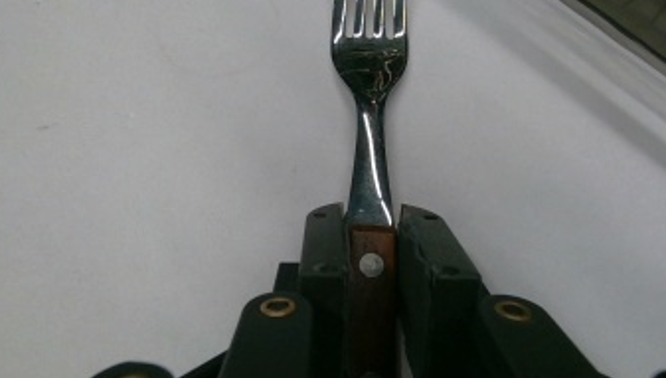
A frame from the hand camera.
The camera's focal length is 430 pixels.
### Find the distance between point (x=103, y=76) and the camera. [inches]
5.0 in

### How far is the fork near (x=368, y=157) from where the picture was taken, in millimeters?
113 mm

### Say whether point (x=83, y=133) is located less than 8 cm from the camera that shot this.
no

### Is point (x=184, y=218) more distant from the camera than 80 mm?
yes

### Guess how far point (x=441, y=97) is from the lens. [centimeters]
13.1 cm

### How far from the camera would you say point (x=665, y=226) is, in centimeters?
11.8 cm

